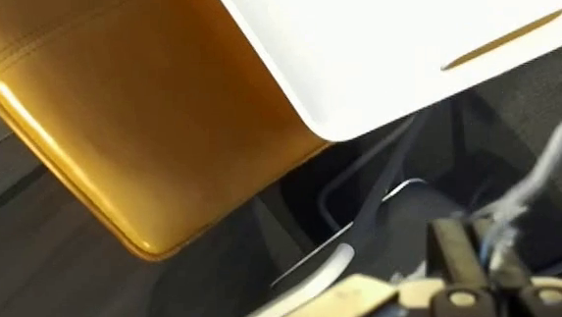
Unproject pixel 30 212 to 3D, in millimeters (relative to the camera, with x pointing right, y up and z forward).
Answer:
(-463, -102, 1386)

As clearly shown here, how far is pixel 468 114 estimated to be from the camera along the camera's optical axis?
4.947 ft

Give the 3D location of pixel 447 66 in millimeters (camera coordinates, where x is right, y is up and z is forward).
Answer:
(136, 75, 580)

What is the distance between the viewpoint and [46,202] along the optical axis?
1418mm

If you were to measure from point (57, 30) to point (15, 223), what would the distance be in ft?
2.910

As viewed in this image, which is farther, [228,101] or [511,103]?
[511,103]

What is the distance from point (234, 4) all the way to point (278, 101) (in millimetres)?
143

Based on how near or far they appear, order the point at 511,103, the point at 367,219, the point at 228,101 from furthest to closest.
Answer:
1. the point at 511,103
2. the point at 367,219
3. the point at 228,101

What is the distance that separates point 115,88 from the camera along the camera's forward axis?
1.863ft

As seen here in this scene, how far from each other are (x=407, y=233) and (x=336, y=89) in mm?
604

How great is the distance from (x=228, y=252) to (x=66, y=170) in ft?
3.806

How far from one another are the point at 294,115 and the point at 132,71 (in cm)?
15.7

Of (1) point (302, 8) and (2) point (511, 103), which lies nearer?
(1) point (302, 8)

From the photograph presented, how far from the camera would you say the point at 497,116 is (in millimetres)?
1484

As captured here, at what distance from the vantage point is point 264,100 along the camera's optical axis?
0.652 meters

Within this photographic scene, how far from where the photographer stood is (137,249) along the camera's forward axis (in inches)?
21.51

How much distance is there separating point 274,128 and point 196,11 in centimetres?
12.0

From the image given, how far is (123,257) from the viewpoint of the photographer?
1.488 meters

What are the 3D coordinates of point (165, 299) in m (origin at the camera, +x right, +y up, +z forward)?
(-0.239, -0.295, 1.511)

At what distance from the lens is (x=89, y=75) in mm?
558

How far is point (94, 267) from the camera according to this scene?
56.43 inches

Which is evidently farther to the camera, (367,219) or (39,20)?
(367,219)

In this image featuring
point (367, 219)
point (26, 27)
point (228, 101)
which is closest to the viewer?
point (26, 27)
